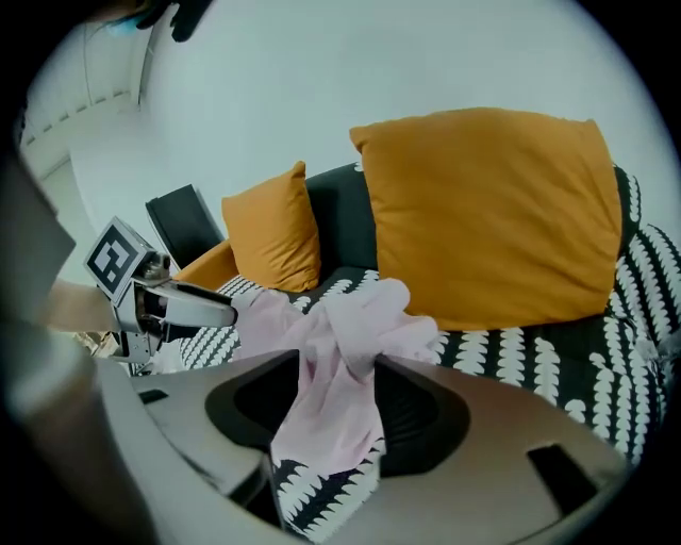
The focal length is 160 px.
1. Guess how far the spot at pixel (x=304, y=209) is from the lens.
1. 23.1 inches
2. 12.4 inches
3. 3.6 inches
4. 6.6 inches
1
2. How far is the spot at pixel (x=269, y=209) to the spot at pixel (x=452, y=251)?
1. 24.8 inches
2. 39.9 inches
1
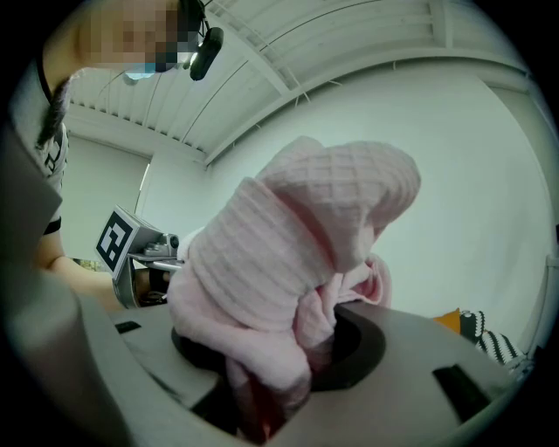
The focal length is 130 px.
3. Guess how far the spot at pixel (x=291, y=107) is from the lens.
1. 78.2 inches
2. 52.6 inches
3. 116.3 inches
2
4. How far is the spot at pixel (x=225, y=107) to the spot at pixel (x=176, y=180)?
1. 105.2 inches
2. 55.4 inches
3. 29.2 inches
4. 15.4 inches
2
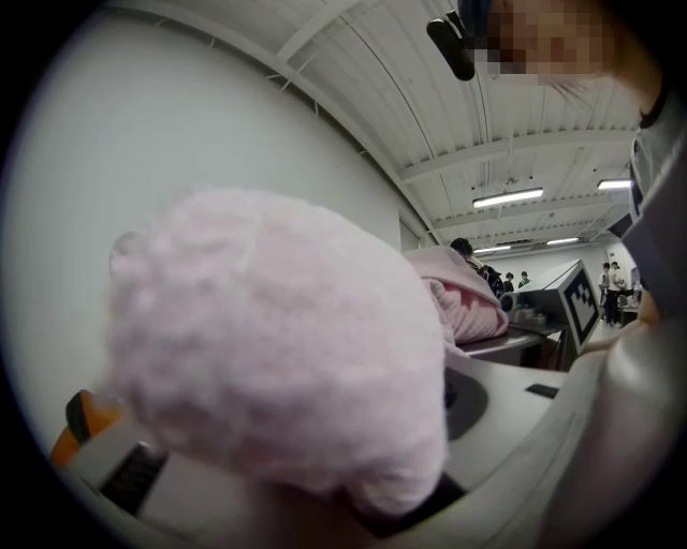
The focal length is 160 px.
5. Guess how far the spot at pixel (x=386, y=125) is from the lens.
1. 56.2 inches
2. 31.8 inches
1
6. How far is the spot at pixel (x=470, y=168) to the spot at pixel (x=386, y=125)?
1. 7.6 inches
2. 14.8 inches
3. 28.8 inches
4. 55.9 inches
4
